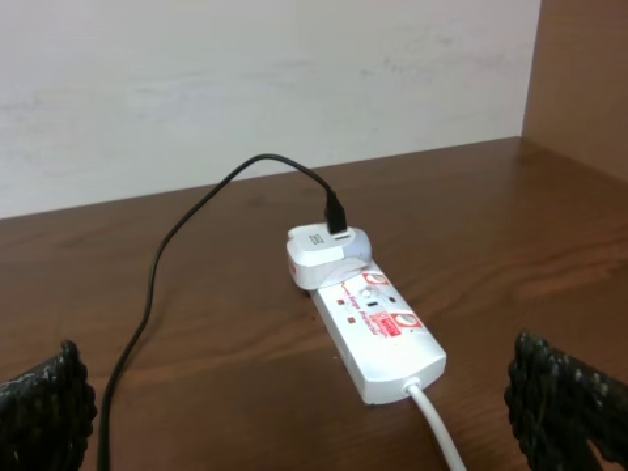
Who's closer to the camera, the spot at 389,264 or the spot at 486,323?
spot at 486,323

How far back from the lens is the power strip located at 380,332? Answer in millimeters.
305

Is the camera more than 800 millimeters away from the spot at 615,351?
No.

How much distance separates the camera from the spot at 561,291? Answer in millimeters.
377

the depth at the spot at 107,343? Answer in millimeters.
343

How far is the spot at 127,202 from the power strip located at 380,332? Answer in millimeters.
428

